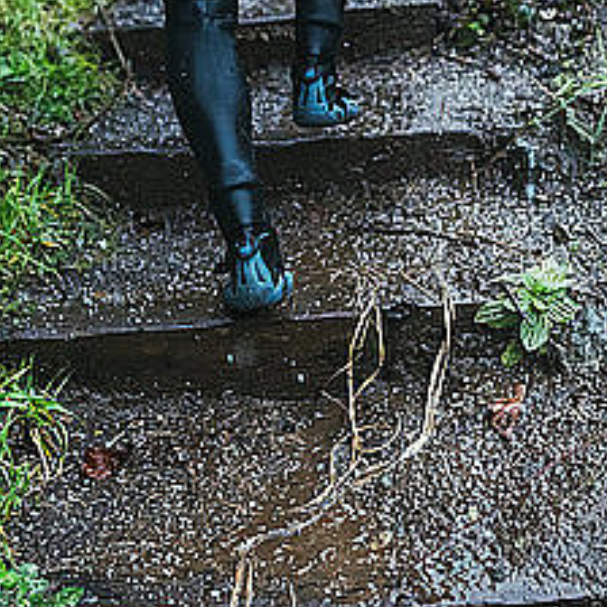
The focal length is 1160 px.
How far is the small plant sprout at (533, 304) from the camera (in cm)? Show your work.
Edge pixels: (484, 327), (567, 265)
Actual size: about 22.7 cm
Size in the image = sqrt((567 - 484)^2 + (327 - 265)^2) = 104 px
Distance = focal length * actual size / size in the image = 1160 * 22.7 / 104 = 253.2 cm
